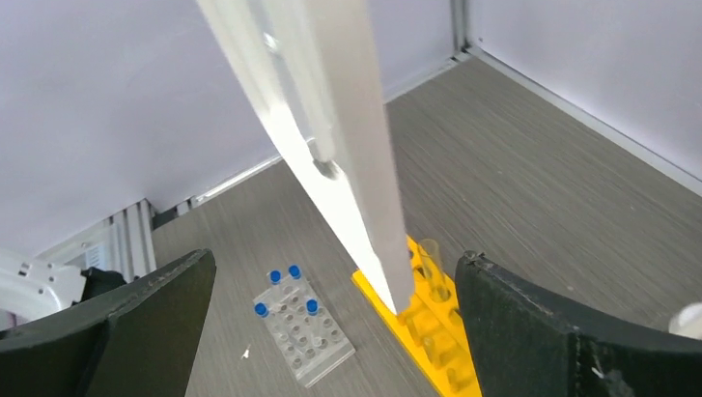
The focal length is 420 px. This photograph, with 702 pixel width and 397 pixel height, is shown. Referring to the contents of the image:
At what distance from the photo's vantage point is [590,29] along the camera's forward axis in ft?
1.950

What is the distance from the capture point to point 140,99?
2.270ft

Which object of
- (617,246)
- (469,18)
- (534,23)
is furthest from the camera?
(469,18)

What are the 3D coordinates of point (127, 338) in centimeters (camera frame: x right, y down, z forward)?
(-4.8, 3.0, 8.8)

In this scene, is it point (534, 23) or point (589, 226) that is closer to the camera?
point (589, 226)

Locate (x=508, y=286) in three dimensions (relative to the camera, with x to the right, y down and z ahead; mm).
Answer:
(40, 22, 106)

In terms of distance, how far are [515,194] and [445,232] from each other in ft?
0.375

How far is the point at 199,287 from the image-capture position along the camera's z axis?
13.3 cm

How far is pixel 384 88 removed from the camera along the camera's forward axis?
2.731ft

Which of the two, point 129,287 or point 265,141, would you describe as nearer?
point 129,287

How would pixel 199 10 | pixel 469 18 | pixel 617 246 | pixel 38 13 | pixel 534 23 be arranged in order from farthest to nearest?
pixel 469 18
pixel 534 23
pixel 199 10
pixel 38 13
pixel 617 246

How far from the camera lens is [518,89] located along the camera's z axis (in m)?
0.739

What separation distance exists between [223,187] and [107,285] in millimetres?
339

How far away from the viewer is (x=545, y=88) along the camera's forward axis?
727 millimetres

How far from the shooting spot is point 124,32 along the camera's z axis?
62.0cm

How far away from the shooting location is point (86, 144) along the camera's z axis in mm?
698

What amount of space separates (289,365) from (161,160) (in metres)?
0.485

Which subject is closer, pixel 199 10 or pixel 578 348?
pixel 578 348

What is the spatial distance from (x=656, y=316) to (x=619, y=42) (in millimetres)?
351

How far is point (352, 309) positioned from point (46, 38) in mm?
576

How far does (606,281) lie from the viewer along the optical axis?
0.492m

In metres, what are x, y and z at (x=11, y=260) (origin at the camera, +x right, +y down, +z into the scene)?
(-0.375, 0.068, 0.444)

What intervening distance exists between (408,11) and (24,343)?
0.855 meters
